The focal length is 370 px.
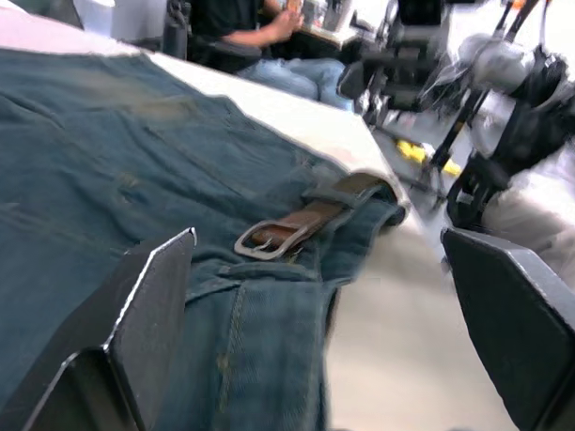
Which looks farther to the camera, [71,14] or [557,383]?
[71,14]

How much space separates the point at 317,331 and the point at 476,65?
13.79 inches

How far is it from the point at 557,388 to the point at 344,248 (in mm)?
222

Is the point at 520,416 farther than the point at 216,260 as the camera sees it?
No

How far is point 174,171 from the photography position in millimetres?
331

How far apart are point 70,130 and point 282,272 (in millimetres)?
240

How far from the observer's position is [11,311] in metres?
0.182

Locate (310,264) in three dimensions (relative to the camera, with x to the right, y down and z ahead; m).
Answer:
(0.016, 0.035, 0.265)

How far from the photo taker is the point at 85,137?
1.067 ft

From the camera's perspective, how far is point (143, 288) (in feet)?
0.226

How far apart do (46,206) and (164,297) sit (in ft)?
0.693

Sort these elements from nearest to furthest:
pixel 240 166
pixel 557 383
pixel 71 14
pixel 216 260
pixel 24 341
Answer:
1. pixel 557 383
2. pixel 24 341
3. pixel 216 260
4. pixel 240 166
5. pixel 71 14

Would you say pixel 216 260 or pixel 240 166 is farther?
pixel 240 166

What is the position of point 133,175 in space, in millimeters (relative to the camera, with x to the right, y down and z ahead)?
(-125, -33, 302)

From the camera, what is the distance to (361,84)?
0.373 metres

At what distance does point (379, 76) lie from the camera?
14.56 inches

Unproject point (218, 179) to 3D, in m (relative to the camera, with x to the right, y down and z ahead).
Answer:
(-0.064, -0.033, 0.343)

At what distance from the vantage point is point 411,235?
402 mm

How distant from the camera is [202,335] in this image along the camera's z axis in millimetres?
189

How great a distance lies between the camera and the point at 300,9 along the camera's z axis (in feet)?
4.362

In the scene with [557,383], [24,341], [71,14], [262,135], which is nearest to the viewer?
[557,383]

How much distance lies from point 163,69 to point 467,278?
0.583m

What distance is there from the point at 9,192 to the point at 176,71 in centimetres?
43.3
